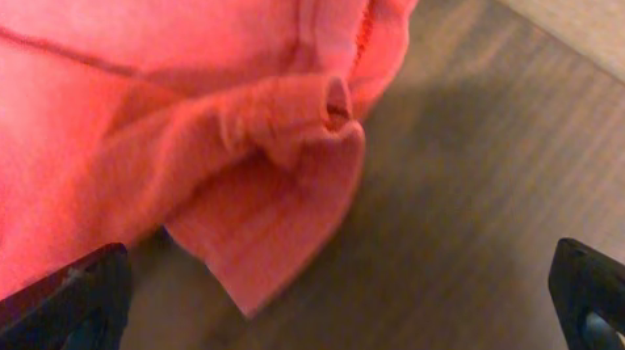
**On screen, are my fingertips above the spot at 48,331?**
yes

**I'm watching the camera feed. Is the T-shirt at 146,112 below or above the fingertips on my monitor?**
above

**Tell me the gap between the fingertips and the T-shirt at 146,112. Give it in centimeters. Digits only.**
7.5

